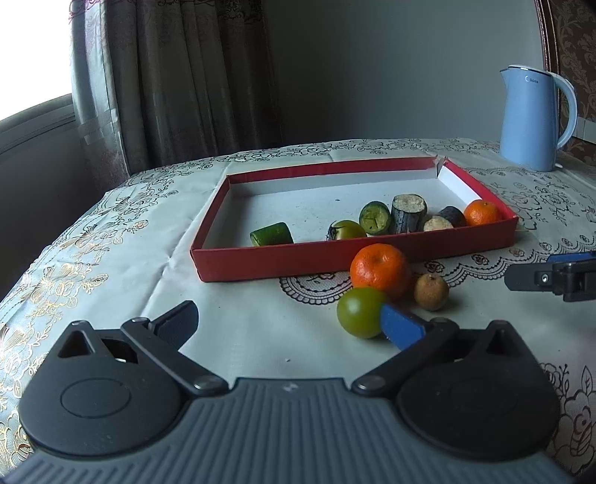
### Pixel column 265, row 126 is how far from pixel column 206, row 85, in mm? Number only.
463

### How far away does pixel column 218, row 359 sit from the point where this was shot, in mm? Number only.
162

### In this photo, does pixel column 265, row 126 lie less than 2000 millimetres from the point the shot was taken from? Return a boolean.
true

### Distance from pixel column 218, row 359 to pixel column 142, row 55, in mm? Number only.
780

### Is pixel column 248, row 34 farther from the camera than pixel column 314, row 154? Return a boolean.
true

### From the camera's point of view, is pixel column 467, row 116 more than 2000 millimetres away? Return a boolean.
false

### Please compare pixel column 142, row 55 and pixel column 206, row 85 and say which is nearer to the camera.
pixel column 142, row 55

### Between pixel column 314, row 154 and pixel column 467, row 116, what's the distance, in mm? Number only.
821

